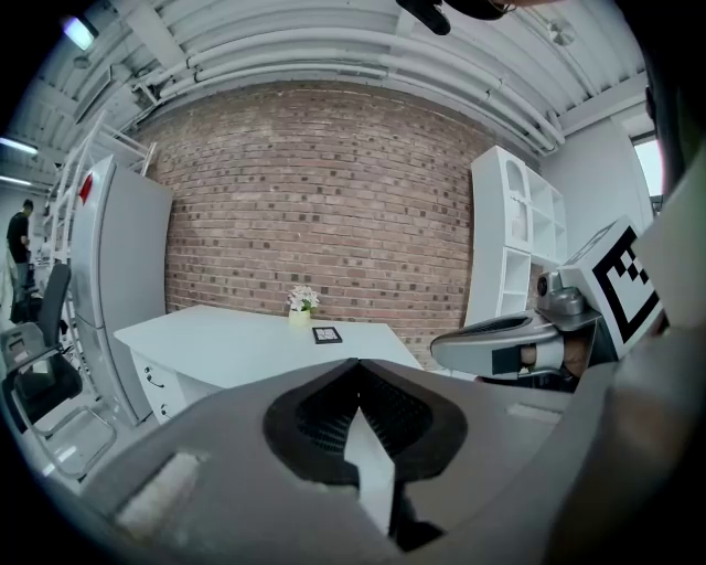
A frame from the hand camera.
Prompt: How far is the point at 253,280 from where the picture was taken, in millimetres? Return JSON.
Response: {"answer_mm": 892}

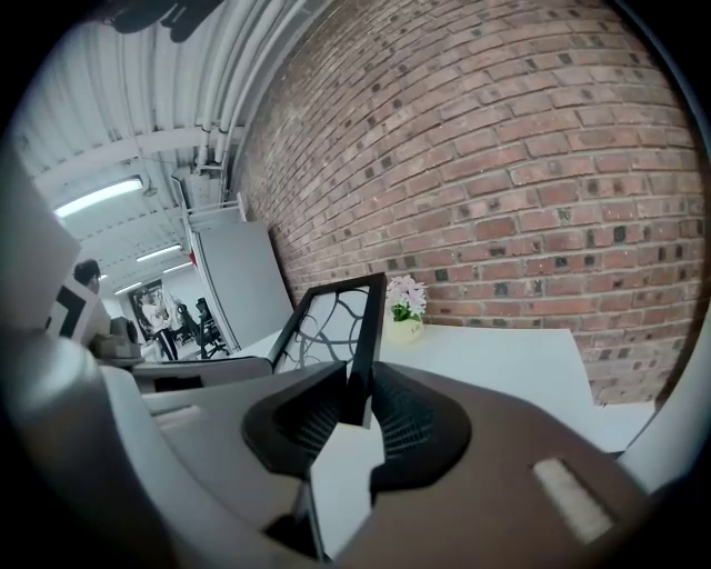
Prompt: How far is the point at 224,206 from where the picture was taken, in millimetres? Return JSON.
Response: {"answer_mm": 1457}

